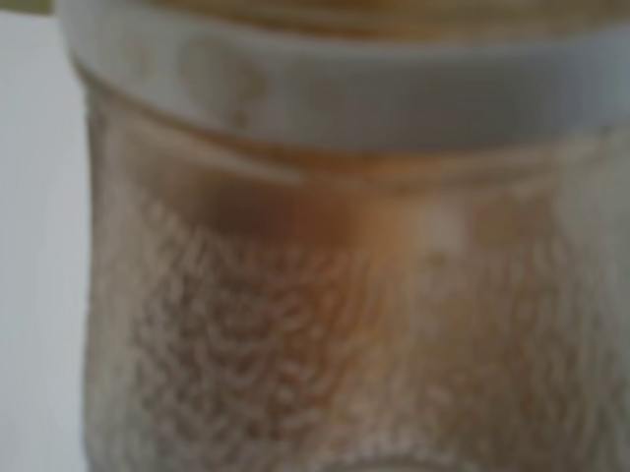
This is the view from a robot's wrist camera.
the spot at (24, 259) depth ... 0.225 metres
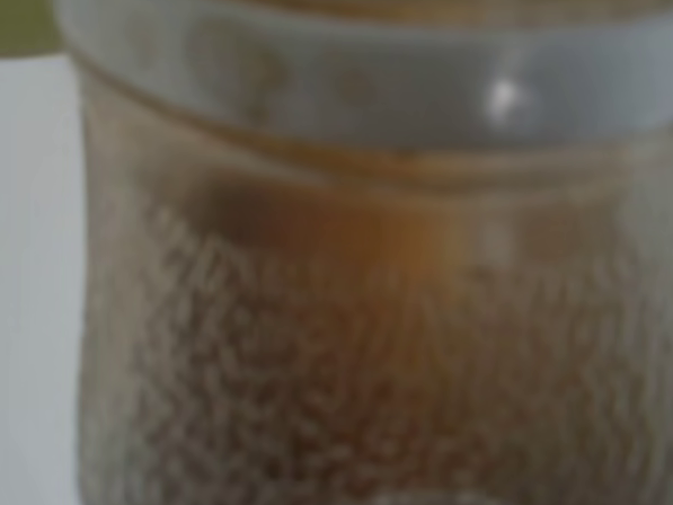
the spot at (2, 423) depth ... 0.233 metres
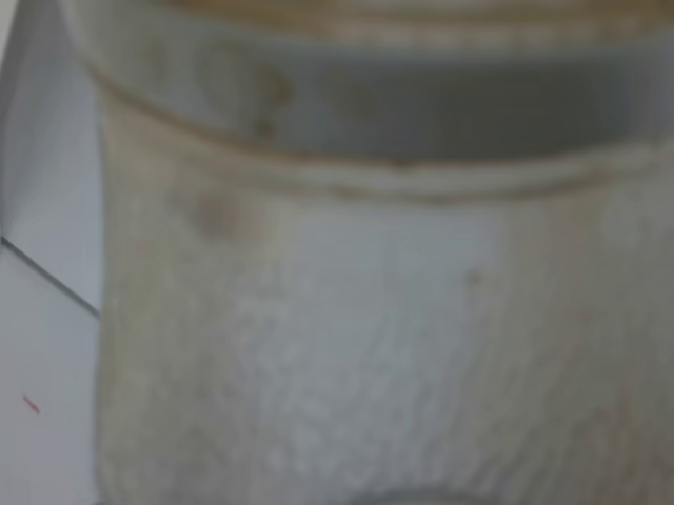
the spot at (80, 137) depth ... 0.253 metres
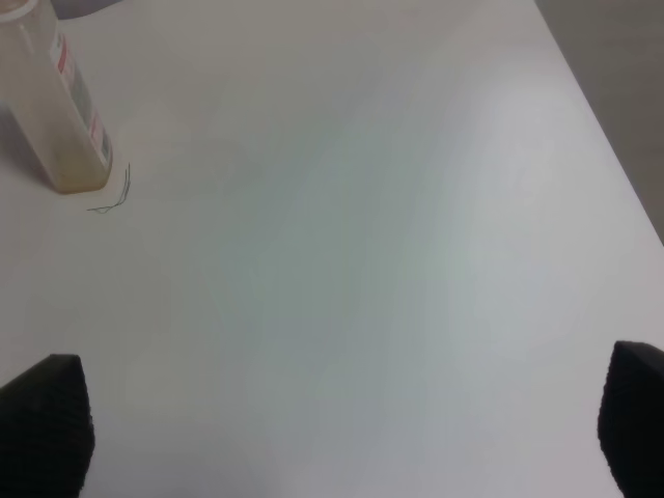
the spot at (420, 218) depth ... 0.445 metres
